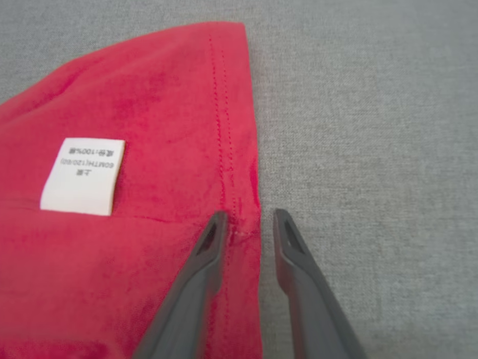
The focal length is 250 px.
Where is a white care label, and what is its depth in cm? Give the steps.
Pixel: (83, 176)
Edges: (76, 212), (87, 137)
Size in the image = √((87 − 76)² + (212 − 137)²) = 76 px
Physical size ≈ 3.2 cm
Depth = focal length × physical size / size in the image = 250 × 3.2 / 76 = 10.5 cm
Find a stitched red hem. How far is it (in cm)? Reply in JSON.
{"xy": [242, 159], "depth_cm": 10.5}
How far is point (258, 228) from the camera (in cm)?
9.9
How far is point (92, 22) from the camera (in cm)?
15.5
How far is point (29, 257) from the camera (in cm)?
9.5
